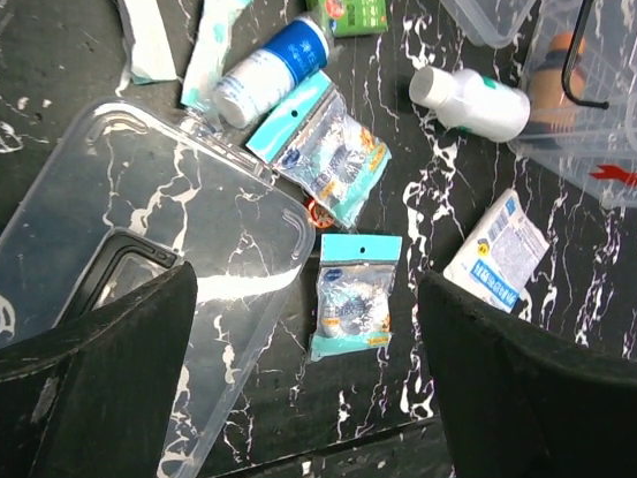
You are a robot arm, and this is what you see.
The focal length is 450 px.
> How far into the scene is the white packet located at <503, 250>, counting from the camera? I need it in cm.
It's roughly 41.2 centimetres from the lens.
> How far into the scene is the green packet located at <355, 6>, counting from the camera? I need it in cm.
It's roughly 31.1 centimetres from the lens.
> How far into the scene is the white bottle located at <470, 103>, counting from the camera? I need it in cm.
It's roughly 34.4 centimetres from the lens.
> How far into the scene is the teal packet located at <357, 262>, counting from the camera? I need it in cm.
It's roughly 34.3 centimetres from the lens.
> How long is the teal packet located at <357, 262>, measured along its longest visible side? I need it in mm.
About 88 millimetres.
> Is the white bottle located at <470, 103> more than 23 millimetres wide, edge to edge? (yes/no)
yes
